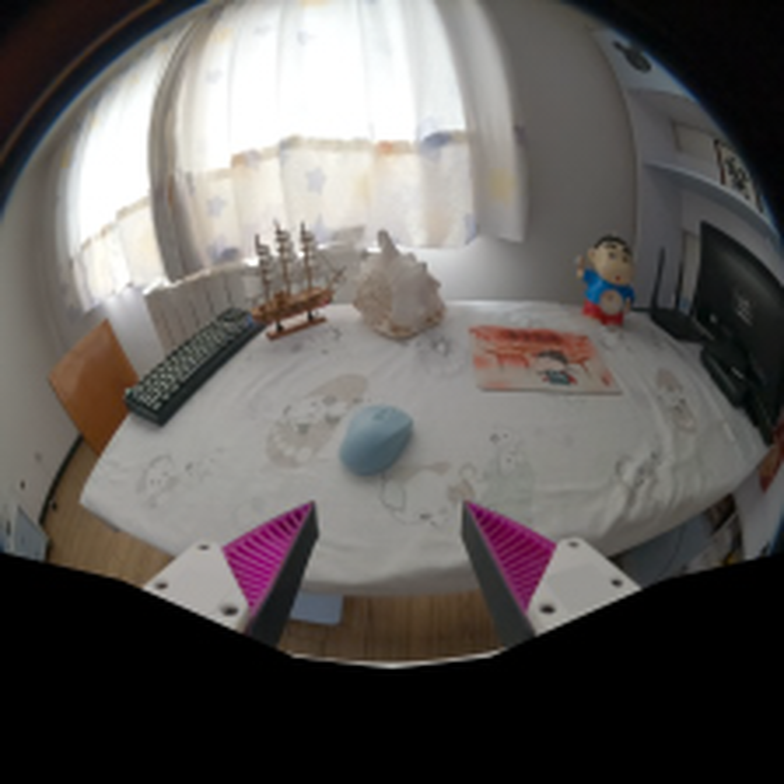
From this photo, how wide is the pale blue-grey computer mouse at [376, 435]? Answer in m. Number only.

0.066

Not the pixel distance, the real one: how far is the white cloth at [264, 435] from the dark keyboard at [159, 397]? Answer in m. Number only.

0.213

